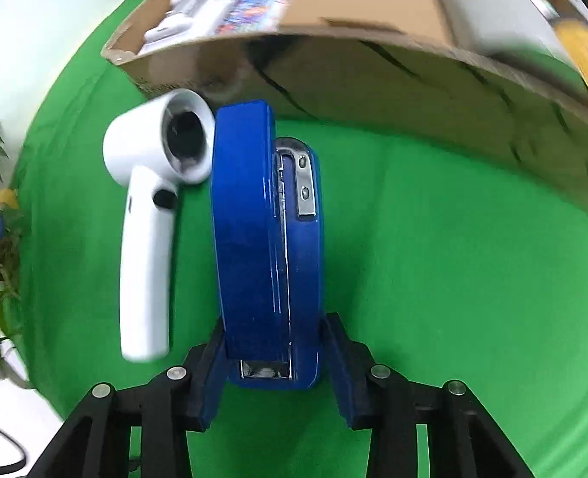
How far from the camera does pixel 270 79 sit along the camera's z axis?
0.437 feet

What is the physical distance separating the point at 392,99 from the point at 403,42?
0.131 ft

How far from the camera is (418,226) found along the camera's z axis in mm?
134

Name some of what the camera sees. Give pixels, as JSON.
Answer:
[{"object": "blue stapler", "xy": [265, 247]}]

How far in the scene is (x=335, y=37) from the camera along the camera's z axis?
93 mm

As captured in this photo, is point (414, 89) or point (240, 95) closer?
point (414, 89)

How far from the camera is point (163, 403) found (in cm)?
5.8

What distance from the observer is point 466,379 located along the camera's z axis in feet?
0.362

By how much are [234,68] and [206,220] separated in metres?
0.098

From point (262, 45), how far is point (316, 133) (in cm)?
6.5

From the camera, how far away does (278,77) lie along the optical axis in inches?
5.13

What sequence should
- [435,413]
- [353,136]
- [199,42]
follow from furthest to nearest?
1. [353,136]
2. [199,42]
3. [435,413]

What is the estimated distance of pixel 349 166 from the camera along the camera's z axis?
147 mm

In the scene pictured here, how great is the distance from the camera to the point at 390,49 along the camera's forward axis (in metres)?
0.090

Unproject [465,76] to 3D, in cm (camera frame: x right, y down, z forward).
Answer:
(8.0, -7.5, 8.6)

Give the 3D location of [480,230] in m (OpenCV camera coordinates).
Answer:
(0.108, -0.006, 0.126)

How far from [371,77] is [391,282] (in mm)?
107
